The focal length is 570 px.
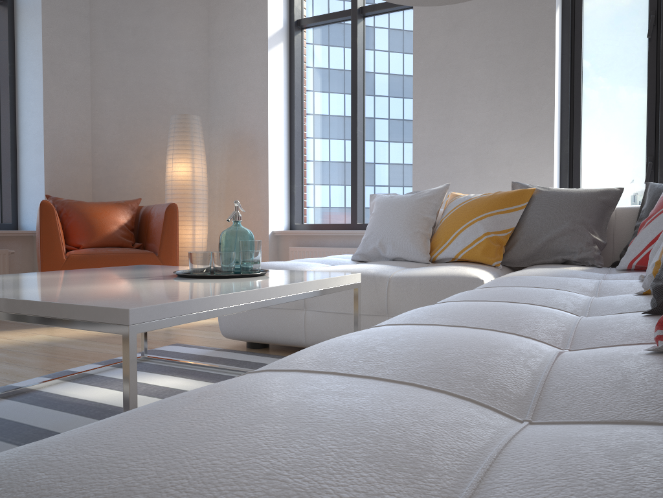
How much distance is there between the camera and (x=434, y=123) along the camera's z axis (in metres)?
4.23

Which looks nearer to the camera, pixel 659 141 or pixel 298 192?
pixel 659 141

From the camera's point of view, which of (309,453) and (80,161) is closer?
(309,453)

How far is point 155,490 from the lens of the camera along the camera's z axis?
366 mm

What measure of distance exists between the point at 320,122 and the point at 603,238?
3.04 metres

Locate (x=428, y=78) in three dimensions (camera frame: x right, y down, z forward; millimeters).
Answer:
(715, -1260, 4239)

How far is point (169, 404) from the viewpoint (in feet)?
1.89

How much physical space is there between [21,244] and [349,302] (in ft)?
10.6

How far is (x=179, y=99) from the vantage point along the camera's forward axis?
513cm

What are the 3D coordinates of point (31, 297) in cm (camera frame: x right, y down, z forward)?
(-70, 11, 134)

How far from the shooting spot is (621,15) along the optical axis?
4050 millimetres

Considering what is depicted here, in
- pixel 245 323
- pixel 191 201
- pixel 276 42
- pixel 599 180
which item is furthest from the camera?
pixel 276 42

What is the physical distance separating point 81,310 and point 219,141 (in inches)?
163

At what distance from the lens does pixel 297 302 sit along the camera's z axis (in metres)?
2.67

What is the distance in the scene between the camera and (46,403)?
1953mm

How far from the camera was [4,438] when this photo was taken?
1.63m

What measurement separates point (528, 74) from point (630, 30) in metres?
0.84

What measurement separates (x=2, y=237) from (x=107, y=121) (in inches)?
51.1

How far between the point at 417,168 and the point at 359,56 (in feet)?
4.16

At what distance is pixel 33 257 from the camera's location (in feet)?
15.2

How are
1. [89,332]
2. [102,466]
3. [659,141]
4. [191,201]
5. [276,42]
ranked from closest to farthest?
[102,466], [89,332], [659,141], [191,201], [276,42]

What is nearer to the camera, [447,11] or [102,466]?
[102,466]

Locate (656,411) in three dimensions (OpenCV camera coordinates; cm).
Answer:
(33, 16, 58)
